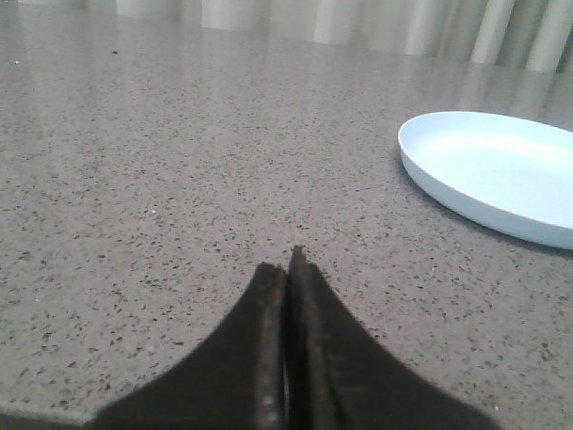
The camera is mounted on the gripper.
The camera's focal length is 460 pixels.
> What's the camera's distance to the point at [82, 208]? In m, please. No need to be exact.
Around 0.25 m.
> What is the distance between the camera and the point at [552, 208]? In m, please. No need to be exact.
The point at [552, 208] sits about 0.31 m away.
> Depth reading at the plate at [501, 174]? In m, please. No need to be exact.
Roughly 0.35 m.
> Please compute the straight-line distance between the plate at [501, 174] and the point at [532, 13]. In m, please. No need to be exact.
About 0.46 m, straight-line.
